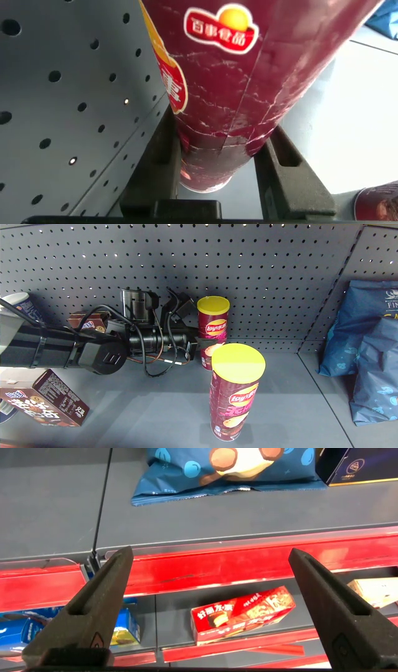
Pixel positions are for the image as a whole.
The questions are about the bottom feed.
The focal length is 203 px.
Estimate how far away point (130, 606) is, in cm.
56.1
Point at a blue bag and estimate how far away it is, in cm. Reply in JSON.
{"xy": [217, 466], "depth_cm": 17.7}
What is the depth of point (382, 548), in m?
0.204
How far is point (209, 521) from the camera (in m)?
0.193
